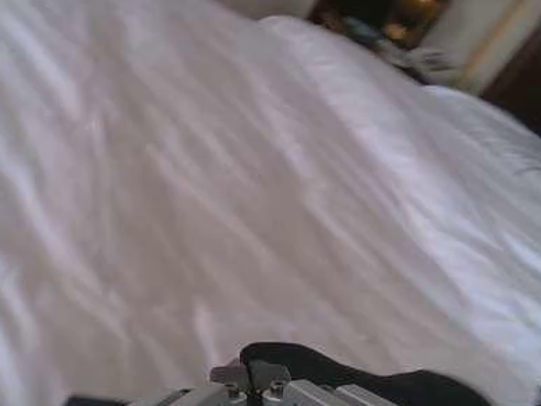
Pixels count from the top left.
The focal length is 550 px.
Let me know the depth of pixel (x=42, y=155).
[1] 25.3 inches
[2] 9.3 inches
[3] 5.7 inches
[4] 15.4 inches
1

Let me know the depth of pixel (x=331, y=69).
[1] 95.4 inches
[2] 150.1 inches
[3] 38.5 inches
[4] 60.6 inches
4

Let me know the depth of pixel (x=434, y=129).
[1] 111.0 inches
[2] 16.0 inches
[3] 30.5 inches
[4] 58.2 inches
4

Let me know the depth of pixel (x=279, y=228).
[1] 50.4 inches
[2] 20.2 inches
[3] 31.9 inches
3

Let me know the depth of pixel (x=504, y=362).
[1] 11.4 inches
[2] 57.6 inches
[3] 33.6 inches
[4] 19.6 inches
3

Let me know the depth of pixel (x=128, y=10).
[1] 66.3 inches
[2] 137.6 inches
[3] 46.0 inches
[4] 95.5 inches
3

